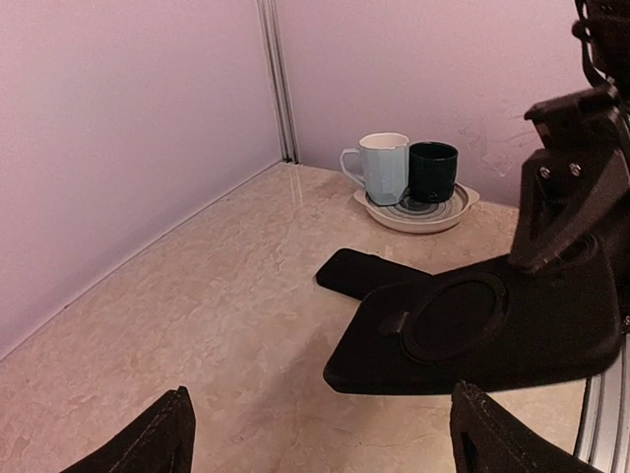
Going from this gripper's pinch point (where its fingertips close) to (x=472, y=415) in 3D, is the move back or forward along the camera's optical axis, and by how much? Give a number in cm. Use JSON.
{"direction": "back", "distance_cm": 1.8}

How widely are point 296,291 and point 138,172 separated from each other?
1.240 ft

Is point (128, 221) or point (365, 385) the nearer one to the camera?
point (365, 385)

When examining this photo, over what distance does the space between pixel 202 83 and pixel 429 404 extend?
68.1 centimetres

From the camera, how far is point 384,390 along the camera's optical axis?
0.154 meters

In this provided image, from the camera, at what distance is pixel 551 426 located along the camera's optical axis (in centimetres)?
24.8

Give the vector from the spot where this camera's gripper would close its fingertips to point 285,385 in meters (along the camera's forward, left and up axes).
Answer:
(0.249, 0.033, -0.106)

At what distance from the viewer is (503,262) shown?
15.9cm

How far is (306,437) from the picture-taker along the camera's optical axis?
292mm

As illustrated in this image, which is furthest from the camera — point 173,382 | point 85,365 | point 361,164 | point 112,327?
point 361,164

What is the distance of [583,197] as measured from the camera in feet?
0.418

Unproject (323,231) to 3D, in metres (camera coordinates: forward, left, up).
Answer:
(0.574, -0.012, 0.010)

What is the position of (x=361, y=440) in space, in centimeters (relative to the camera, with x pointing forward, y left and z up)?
(28.2, -4.2, -18.8)

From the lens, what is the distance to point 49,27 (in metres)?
0.359

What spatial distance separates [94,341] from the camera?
416 mm

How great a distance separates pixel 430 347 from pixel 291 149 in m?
0.813

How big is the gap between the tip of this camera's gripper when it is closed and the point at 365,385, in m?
0.076

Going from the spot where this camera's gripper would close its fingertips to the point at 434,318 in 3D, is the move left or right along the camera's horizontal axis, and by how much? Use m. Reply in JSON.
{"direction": "right", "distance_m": 0.058}

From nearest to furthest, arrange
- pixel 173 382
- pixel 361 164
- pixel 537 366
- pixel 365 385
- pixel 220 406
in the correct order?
pixel 537 366 < pixel 365 385 < pixel 220 406 < pixel 173 382 < pixel 361 164

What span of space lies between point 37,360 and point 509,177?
88.9cm

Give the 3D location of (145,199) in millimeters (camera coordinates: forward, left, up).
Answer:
(608, 326, 71)

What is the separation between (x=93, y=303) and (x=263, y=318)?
0.306 metres

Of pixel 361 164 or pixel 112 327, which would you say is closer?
pixel 112 327

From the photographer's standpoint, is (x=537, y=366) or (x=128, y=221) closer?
(x=537, y=366)

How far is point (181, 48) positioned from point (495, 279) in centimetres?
67.0

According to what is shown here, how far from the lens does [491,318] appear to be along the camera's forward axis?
0.138 m

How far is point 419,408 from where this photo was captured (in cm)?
30.0
